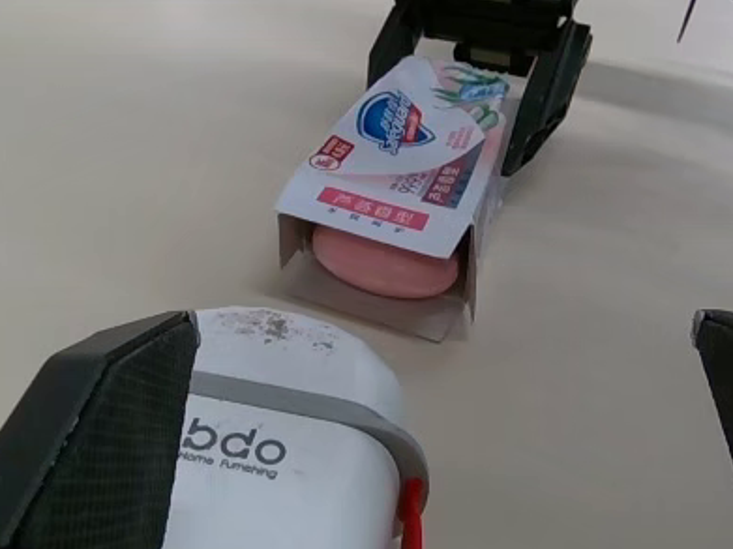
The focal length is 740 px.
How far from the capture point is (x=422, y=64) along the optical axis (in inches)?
11.32

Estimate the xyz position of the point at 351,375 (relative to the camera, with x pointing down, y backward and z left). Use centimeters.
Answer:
(2.1, -15.0, 0.3)

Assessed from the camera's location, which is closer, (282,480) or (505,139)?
(282,480)

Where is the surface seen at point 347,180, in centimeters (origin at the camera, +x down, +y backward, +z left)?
(-2.9, -22.9, 0.6)

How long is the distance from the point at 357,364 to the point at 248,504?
0.140ft

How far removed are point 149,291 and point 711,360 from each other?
0.17 meters

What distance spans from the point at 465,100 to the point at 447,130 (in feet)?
0.07

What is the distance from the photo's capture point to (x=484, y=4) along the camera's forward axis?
306 mm

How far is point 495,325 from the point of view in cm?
22.9

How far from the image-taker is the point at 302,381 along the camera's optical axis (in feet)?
0.48

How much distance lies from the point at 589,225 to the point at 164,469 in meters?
0.23

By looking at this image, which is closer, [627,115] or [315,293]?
[315,293]

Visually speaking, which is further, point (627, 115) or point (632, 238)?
point (627, 115)

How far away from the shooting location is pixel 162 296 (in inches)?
8.72

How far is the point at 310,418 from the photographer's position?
5.47 inches

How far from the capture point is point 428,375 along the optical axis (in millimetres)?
206

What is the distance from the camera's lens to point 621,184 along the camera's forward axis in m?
0.31

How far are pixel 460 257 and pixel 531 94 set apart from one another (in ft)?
0.29

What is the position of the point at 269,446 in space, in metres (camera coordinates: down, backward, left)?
(0.031, -0.132, 0.017)

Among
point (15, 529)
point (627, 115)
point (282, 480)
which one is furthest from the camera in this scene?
point (627, 115)

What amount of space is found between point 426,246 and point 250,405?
3.47 inches

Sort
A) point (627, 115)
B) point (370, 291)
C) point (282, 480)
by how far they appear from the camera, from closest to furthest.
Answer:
1. point (282, 480)
2. point (370, 291)
3. point (627, 115)

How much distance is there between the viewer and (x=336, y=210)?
220 millimetres
